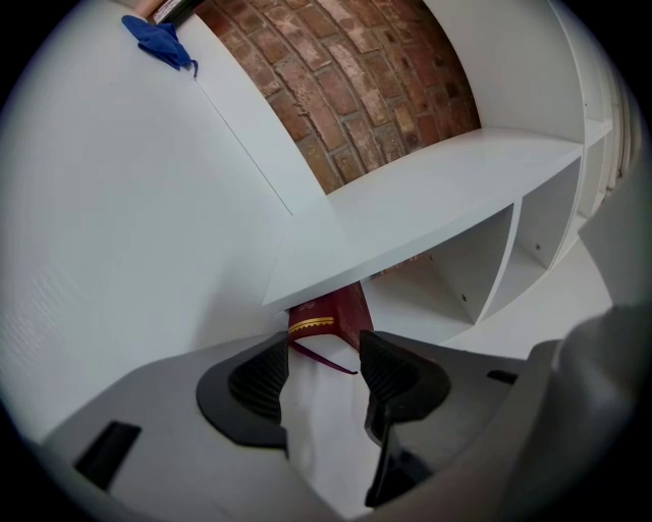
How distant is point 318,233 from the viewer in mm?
169

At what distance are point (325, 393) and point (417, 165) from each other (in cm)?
31.7

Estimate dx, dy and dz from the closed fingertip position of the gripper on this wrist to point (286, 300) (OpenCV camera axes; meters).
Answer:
(-0.039, -0.020, 0.010)

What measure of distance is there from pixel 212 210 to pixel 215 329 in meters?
0.11

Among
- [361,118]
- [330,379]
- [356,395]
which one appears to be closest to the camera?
[330,379]

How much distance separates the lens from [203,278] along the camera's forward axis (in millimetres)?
93

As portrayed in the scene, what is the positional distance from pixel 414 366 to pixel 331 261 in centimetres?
8.8

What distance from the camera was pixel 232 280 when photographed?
117 millimetres

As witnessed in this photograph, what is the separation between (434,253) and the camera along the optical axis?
29.3cm

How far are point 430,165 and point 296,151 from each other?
0.21m

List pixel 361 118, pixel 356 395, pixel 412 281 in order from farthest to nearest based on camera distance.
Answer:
1. pixel 412 281
2. pixel 361 118
3. pixel 356 395

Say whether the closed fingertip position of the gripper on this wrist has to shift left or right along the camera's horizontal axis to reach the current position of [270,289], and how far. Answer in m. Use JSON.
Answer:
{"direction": "left", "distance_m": 0.059}

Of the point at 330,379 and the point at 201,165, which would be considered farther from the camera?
the point at 330,379

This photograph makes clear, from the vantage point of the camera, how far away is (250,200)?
186 millimetres

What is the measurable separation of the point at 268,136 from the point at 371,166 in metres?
0.23

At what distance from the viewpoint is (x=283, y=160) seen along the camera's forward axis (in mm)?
236

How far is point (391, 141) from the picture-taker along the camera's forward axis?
11.08 inches

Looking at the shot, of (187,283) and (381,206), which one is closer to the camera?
(187,283)

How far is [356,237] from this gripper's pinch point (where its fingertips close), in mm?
76

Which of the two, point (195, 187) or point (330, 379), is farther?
point (330, 379)

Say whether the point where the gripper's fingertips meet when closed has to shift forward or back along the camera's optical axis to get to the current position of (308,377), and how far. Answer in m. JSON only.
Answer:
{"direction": "forward", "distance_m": 0.033}

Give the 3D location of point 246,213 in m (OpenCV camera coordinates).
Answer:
(-0.095, -0.054, 0.168)

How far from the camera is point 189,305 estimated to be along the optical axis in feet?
0.25

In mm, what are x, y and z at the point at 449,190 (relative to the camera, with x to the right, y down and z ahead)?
(106, -59, 104)

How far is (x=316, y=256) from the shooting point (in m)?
0.14

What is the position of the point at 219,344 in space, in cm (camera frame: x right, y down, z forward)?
(-7.4, 6.0, 8.7)

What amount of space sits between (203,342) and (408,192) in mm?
208
